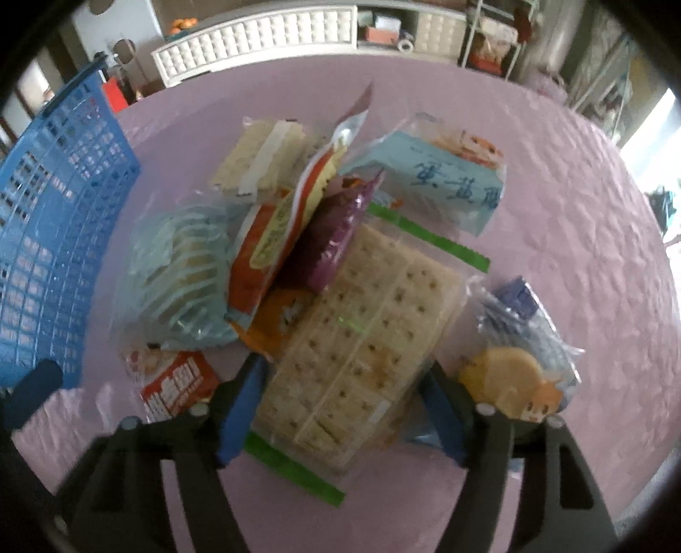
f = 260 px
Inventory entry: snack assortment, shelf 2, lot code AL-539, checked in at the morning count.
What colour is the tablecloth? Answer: Pinkish purple
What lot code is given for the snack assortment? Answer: AL-539
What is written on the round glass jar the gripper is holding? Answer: The gripper isn't holding a glass jar; it's around a clear packet of crackers.
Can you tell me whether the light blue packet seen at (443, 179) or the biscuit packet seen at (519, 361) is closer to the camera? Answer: biscuit packet
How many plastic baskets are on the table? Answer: There is one plastic basket on the table.
